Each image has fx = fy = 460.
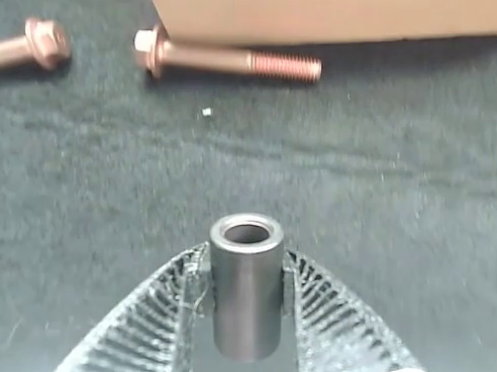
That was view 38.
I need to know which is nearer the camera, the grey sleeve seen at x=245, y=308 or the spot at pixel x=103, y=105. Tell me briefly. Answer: Should be the grey sleeve seen at x=245, y=308.
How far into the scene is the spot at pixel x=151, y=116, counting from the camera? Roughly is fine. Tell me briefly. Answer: About 204 mm from the camera.
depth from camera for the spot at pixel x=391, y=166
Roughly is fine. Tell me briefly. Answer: Depth: 187 mm.
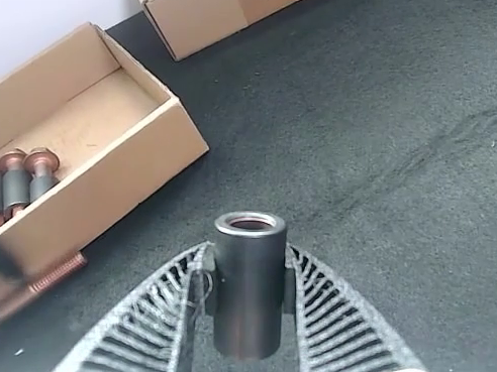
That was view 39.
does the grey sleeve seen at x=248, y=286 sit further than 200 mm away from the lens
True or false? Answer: False.
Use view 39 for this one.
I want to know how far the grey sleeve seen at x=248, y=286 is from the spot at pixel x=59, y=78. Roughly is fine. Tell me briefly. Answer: About 294 mm, straight-line.
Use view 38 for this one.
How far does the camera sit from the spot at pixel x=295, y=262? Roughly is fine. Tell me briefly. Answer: 122 mm.
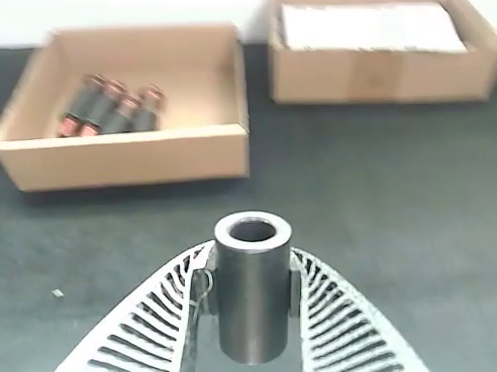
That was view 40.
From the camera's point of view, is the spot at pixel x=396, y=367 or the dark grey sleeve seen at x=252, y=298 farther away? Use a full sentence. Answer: The farther one is the dark grey sleeve seen at x=252, y=298.
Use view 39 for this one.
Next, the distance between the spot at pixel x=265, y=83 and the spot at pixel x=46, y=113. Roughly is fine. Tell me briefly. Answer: Roughly 176 mm in a straight line.
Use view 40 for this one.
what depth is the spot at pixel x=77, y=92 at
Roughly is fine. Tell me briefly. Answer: About 361 mm.
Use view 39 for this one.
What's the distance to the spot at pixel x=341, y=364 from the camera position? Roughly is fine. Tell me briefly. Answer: The depth is 87 mm.
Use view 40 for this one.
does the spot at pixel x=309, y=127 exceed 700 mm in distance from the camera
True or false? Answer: False.
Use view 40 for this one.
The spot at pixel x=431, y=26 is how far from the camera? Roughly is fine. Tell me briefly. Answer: It's about 411 mm away.
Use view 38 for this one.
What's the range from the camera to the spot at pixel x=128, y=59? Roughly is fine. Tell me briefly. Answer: Maybe 211 mm.
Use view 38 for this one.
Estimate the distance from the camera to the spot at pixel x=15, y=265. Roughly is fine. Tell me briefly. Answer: Roughly 193 mm from the viewpoint.
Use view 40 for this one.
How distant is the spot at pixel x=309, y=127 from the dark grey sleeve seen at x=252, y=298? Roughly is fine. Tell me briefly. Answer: Close to 266 mm.
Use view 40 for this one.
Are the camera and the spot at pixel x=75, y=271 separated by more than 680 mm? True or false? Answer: False.
